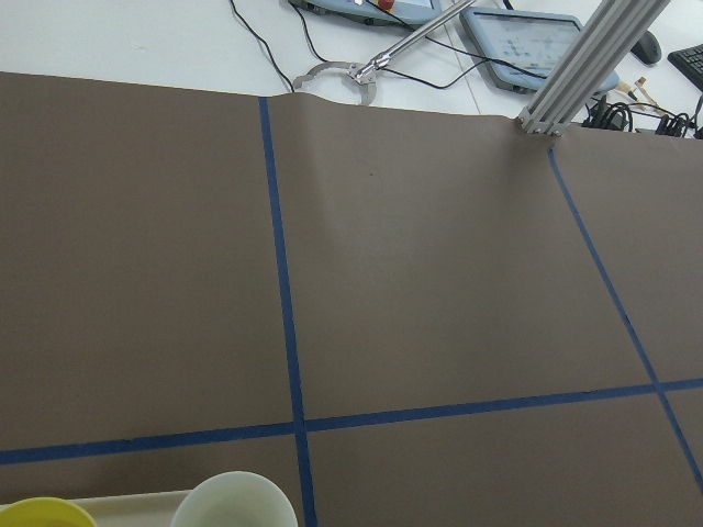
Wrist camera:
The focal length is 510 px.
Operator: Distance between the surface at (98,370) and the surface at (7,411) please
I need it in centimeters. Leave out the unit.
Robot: 6.7
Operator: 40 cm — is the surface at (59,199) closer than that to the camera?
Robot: no
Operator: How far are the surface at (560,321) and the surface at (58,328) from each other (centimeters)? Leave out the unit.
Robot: 49.7
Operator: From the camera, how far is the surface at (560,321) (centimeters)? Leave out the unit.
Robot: 57.0
